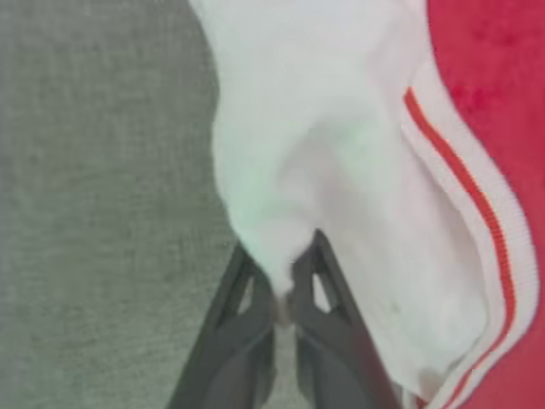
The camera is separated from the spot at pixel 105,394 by 18.2 centimetres.
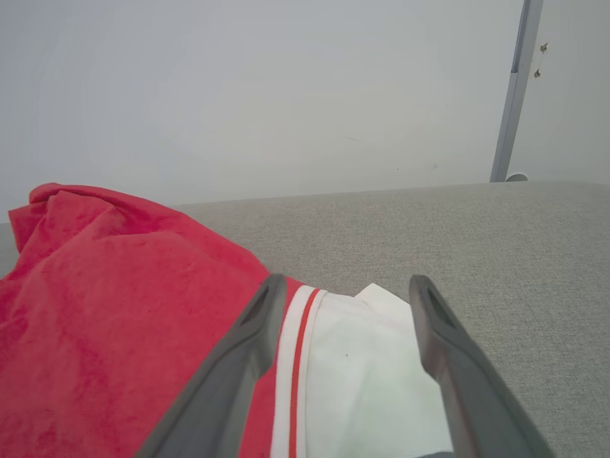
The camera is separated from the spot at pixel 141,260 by 23.9 centimetres.
